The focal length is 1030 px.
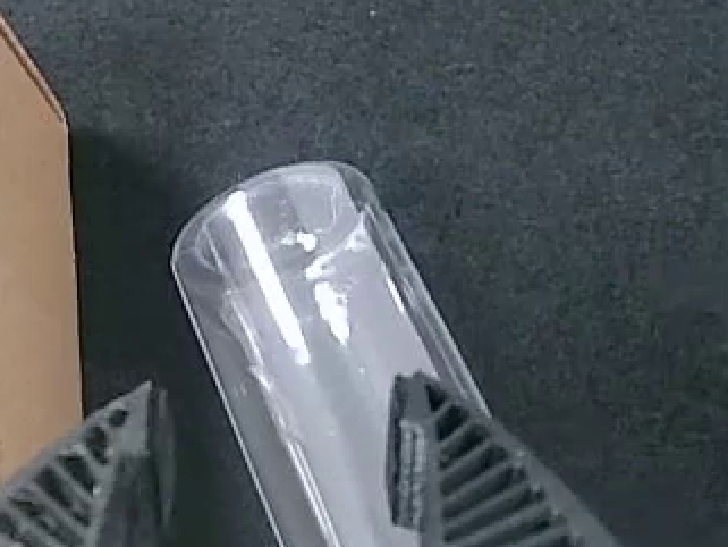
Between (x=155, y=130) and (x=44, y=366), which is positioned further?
(x=155, y=130)

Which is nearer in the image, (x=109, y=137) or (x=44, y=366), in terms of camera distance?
(x=44, y=366)

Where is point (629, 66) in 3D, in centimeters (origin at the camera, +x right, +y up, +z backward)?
(5.6, 4.4, -22.7)

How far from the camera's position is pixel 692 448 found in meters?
0.192

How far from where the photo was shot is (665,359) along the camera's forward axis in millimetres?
200

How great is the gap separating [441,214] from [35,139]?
0.287 ft

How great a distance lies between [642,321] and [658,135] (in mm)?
42

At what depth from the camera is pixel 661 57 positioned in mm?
227

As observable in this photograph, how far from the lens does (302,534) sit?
19.3 cm

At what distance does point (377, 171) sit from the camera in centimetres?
22.4

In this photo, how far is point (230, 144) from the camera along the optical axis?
0.234m

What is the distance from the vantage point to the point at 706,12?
9.04 inches

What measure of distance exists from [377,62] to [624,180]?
61 millimetres

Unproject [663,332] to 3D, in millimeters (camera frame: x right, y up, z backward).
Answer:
(57, -11, -202)

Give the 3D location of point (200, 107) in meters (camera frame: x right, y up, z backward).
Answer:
(-0.038, 0.039, -0.239)

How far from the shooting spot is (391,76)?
0.769 ft

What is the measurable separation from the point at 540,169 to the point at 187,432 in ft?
0.301

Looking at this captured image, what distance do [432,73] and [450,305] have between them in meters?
0.056

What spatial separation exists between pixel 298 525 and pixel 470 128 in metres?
0.093

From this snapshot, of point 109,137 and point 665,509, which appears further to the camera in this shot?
point 109,137

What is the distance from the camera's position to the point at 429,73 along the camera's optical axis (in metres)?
0.233
